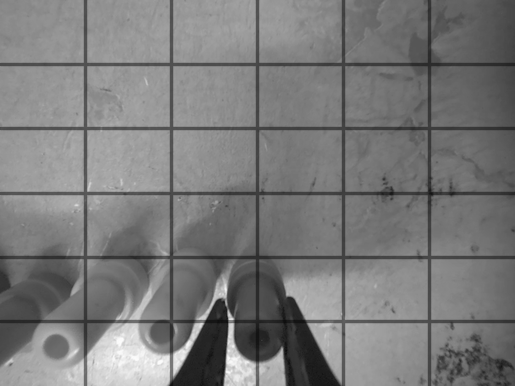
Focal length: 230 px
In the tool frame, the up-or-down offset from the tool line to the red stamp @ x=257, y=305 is 0.5 inches up.
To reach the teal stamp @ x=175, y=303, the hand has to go left.
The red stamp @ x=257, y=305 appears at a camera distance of 3.3 inches.
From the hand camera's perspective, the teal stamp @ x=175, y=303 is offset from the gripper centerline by 0.7 inches up.
